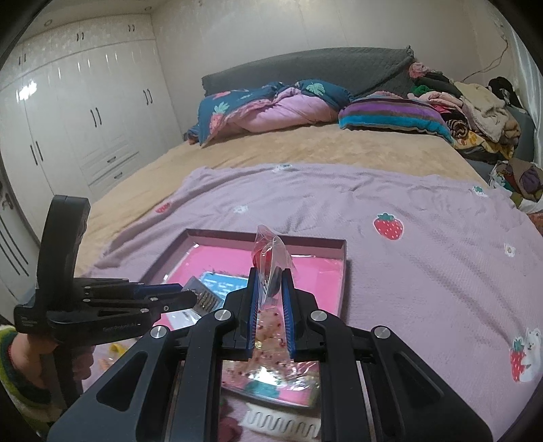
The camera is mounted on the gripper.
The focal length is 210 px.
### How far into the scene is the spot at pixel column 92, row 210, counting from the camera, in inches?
33.7

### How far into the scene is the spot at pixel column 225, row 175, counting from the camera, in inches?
24.4

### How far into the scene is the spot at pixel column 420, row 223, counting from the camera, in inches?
12.4

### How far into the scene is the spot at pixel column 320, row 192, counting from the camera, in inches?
18.5

